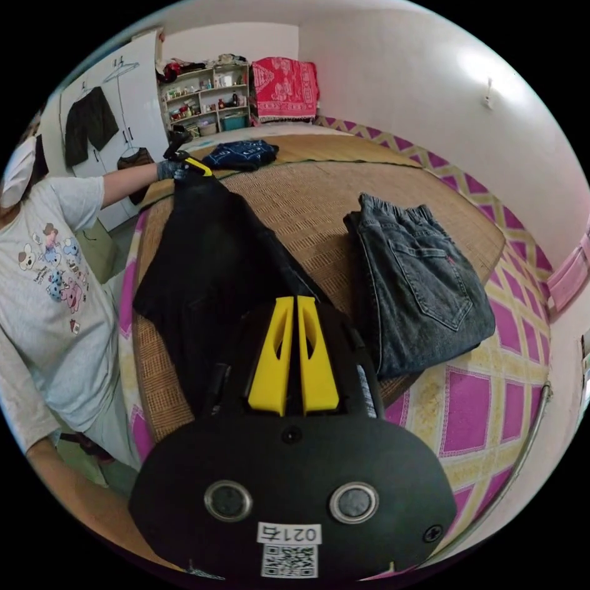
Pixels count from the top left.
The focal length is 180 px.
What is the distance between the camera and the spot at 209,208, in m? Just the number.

0.542

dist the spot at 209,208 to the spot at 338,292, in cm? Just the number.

52.5

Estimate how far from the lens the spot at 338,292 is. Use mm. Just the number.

381

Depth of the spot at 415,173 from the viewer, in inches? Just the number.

39.4

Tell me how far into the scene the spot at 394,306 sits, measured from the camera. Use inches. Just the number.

10.8

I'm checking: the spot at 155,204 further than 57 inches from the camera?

Nope

